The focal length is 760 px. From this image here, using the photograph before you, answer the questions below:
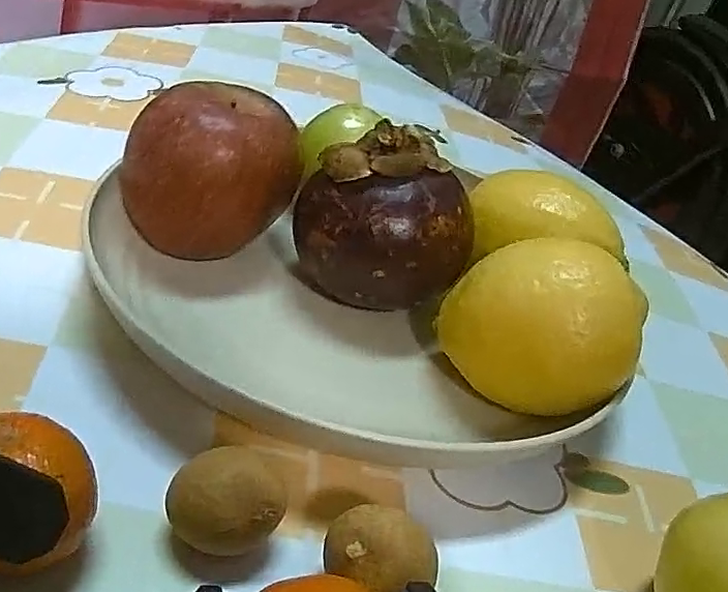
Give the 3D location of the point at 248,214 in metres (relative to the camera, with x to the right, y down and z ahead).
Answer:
(-0.037, -0.027, 0.247)

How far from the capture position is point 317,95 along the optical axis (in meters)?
0.453

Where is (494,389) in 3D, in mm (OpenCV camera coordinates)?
(39, 27, 225)

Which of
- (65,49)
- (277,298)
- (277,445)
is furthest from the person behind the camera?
(65,49)

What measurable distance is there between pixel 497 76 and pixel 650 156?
29.6 cm

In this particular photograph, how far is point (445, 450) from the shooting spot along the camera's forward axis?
18.5 centimetres

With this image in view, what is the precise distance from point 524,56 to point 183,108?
2.924 feet

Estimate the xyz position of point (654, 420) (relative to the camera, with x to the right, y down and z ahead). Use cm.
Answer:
(10.8, 4.3, 26.9)

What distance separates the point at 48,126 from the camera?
1.108ft

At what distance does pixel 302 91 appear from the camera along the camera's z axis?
45.1 cm

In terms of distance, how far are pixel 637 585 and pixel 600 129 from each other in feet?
3.448

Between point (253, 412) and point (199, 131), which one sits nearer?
point (253, 412)

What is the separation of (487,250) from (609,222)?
47 millimetres

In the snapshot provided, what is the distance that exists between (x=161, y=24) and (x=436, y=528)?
2.637 feet

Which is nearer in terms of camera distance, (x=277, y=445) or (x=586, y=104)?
(x=277, y=445)

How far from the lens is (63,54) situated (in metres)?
0.422

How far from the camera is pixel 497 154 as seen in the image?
0.454m

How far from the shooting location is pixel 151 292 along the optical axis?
0.795ft

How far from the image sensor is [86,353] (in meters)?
0.218

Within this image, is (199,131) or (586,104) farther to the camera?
(586,104)

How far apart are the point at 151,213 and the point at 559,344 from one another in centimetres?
13.4

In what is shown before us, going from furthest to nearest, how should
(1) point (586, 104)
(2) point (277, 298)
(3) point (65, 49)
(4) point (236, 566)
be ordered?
(1) point (586, 104) > (3) point (65, 49) > (2) point (277, 298) > (4) point (236, 566)

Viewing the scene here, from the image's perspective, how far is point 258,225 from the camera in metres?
0.253
